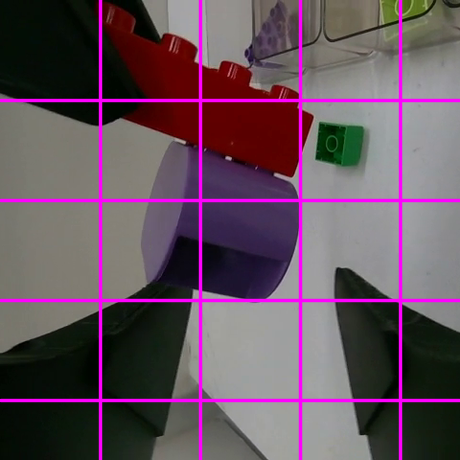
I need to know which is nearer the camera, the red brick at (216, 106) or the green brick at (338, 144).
That's the red brick.
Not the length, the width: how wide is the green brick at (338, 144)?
Something like 3.7 centimeters.
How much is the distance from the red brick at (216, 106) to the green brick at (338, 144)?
Somewhere around 21.7 centimeters.
